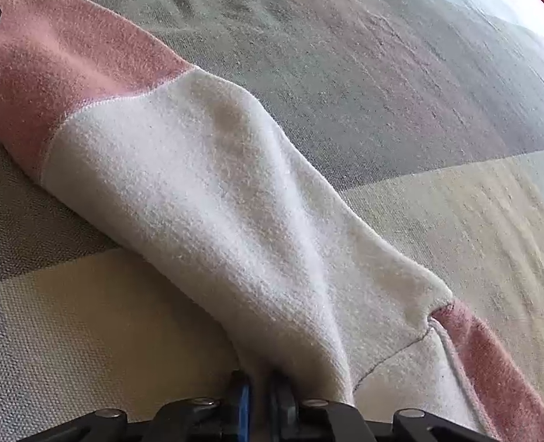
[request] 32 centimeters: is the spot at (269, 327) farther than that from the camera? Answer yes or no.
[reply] No
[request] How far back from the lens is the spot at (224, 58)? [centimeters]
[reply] About 25.8 centimeters.
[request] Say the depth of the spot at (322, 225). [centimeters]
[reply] It's 19.8 centimeters away.
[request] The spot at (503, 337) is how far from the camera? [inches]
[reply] Depth: 8.4 inches.
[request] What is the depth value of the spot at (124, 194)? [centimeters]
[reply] The depth is 15.0 centimeters.
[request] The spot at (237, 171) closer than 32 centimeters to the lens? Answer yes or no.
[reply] Yes
